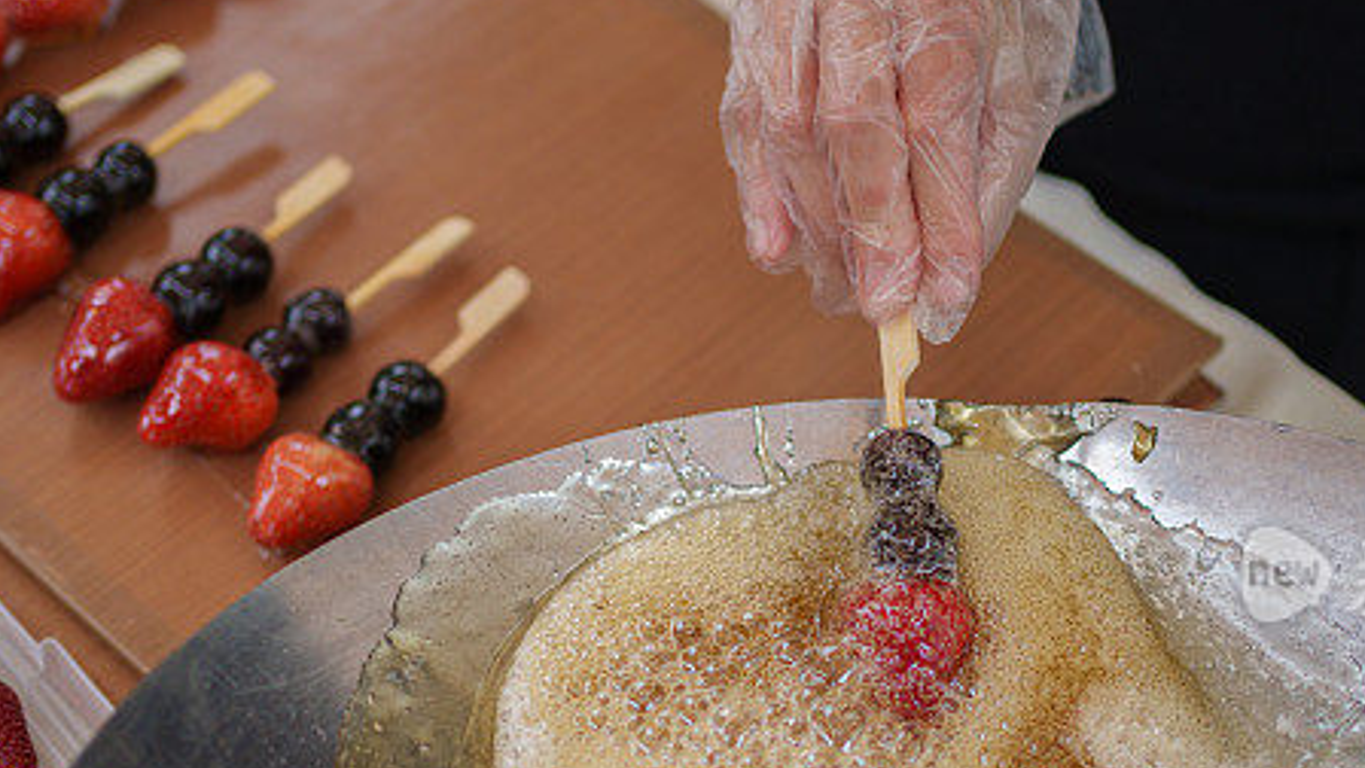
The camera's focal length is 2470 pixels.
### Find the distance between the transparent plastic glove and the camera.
623 millimetres

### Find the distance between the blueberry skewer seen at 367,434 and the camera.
689 millimetres

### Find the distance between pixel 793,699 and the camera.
578 millimetres

